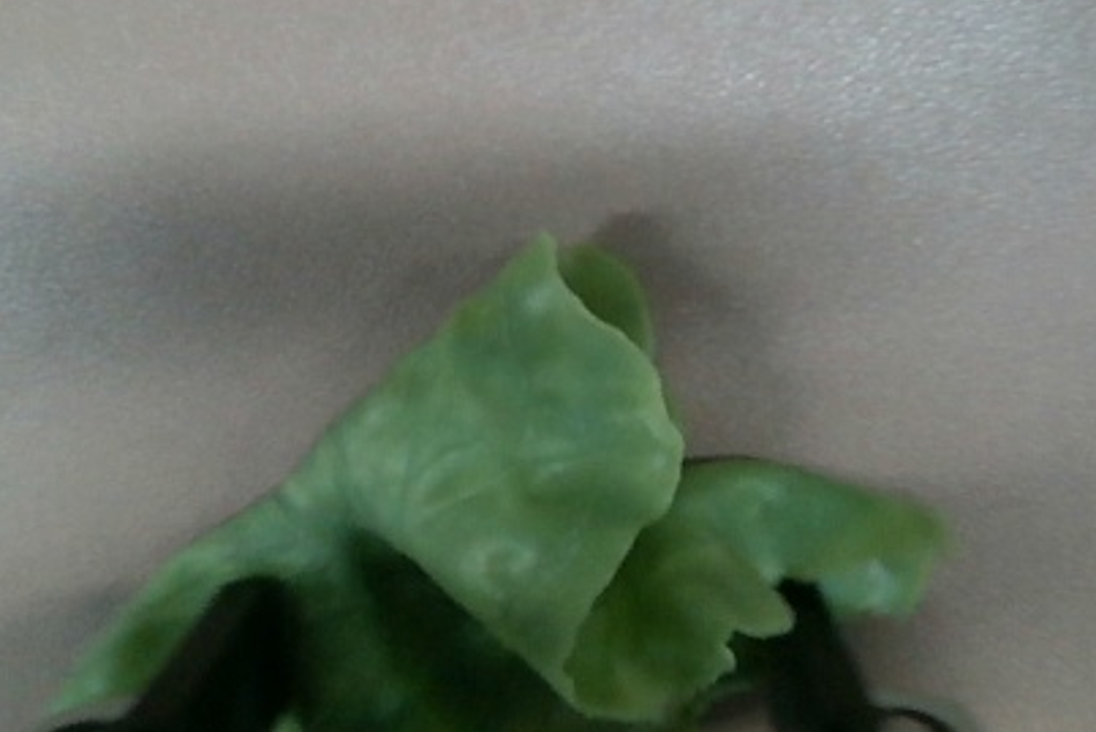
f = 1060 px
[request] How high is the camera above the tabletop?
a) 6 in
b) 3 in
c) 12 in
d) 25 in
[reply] a) 6 in
